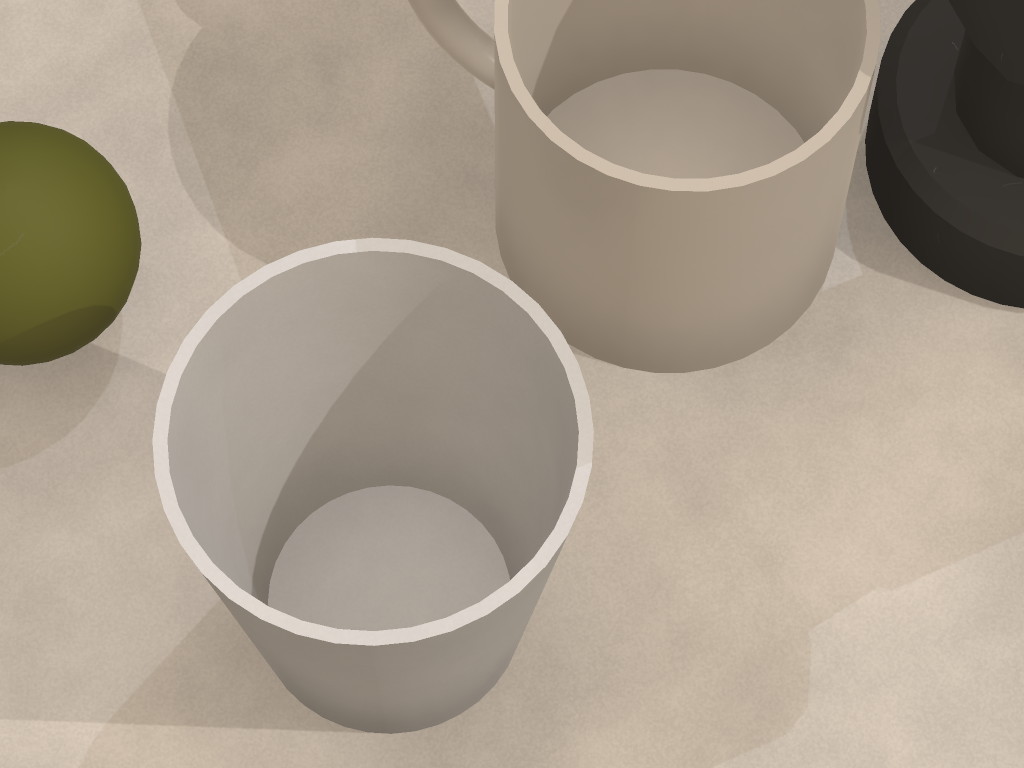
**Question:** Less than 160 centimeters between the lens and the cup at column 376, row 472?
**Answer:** Yes.

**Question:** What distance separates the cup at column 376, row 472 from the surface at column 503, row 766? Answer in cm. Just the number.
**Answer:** 7.4

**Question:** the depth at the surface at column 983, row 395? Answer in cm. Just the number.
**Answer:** 73.6

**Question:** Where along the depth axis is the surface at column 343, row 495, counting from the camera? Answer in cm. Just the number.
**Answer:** 72.1

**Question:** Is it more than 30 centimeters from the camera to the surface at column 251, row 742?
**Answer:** Yes.

